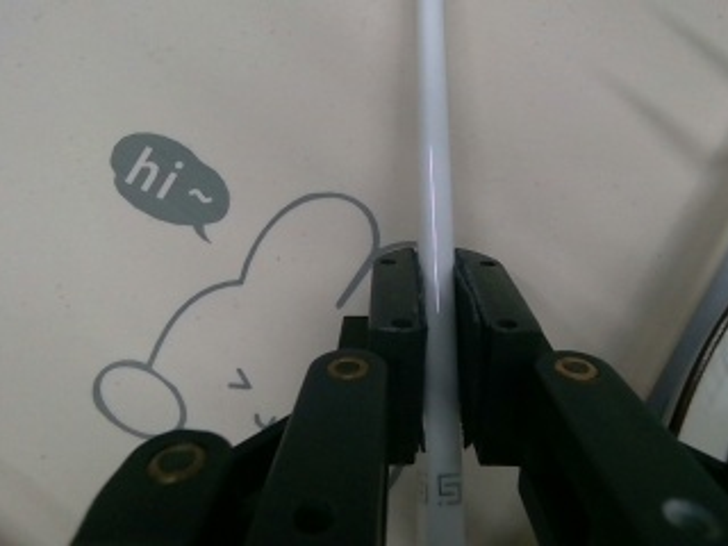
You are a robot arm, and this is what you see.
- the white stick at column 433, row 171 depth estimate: 10.7 cm
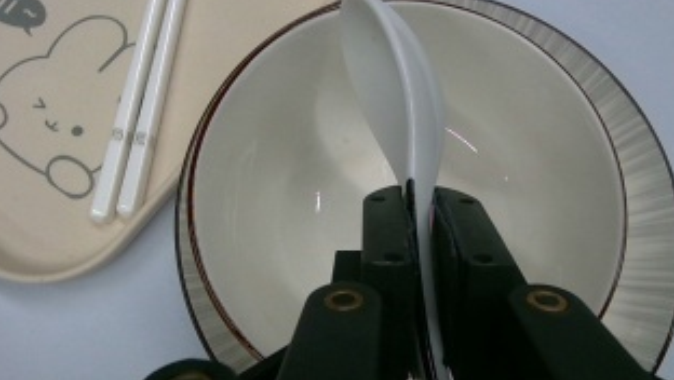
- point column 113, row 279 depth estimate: 18.8 cm
